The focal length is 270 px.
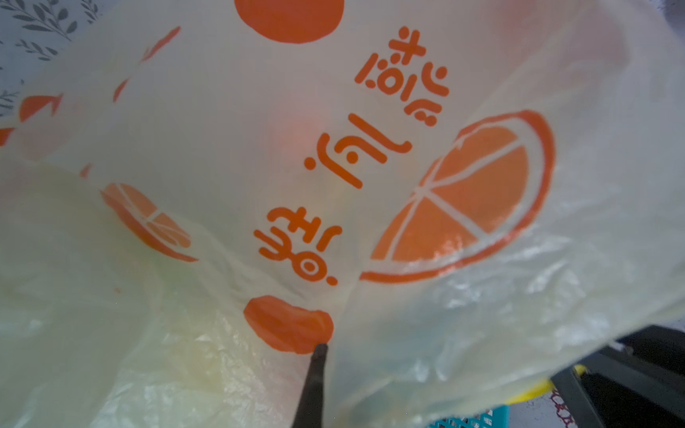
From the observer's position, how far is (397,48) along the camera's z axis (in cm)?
12.9

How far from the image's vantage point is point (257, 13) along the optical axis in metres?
0.140

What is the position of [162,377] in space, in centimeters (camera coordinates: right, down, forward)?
(-8.0, 6.8, 11.8)

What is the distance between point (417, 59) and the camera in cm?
12.8

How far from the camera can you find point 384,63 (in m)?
0.132

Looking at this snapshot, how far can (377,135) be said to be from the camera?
142mm

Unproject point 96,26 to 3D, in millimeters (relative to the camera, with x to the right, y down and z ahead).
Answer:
(-162, -116, 168)

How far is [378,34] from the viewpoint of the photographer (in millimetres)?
130

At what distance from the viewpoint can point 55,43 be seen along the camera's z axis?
16.1 cm

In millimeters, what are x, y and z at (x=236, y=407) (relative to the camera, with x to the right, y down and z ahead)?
(-50, 86, 128)

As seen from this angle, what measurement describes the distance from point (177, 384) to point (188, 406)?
0.013 meters

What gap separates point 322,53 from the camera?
0.140m

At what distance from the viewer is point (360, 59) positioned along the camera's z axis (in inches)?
5.33
